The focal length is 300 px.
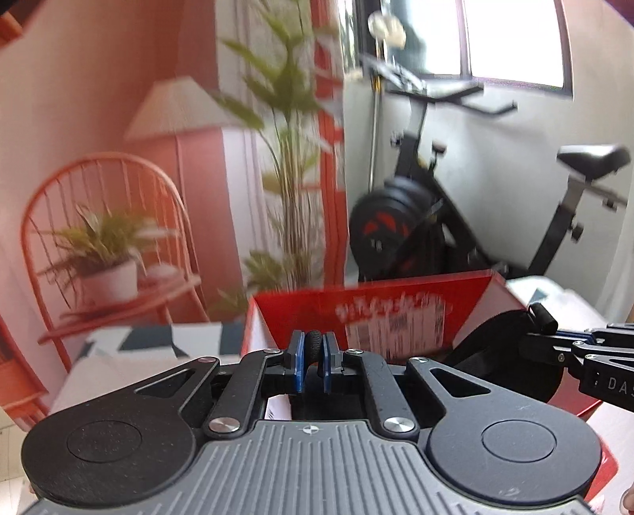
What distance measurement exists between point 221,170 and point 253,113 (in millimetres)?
163

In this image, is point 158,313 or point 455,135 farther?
point 455,135

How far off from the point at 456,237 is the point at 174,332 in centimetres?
89.5

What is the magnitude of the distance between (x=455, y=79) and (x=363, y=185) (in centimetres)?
69.5

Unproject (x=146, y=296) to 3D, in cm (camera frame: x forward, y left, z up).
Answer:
(63.4, 40.0, -6.8)

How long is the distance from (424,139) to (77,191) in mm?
1076

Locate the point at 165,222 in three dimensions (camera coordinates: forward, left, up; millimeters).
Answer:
(615, 334, 104)

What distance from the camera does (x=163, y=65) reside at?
461 mm

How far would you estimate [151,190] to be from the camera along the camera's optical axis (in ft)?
1.849

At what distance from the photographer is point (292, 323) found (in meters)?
0.341

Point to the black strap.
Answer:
(314, 343)

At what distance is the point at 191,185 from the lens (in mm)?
622

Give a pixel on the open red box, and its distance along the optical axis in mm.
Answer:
[396, 293], 335 mm

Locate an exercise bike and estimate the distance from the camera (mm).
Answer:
(416,222), 1016 mm

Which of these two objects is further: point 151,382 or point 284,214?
point 284,214

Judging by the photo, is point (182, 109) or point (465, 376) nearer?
point (465, 376)

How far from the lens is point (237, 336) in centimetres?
46.5

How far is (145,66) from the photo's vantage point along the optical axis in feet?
1.434

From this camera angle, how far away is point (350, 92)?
45.91 inches

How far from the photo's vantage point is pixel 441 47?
1.031 metres
